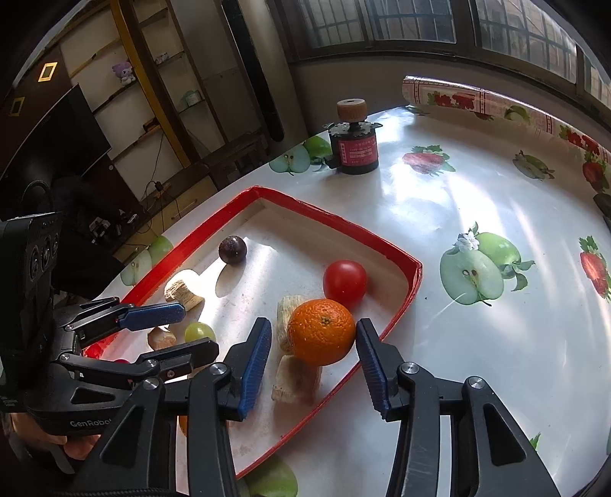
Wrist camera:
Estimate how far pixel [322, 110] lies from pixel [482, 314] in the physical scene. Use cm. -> About 193.6 cm.
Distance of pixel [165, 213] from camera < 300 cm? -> Yep.
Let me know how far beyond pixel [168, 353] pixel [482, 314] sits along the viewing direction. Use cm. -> About 2.7 cm.
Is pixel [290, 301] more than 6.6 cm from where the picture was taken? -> Yep.
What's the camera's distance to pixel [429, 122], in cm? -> About 34.2 cm.
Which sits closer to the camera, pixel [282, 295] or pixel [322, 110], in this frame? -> Pixel [282, 295].
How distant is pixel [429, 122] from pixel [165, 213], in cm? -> About 164.4 cm.
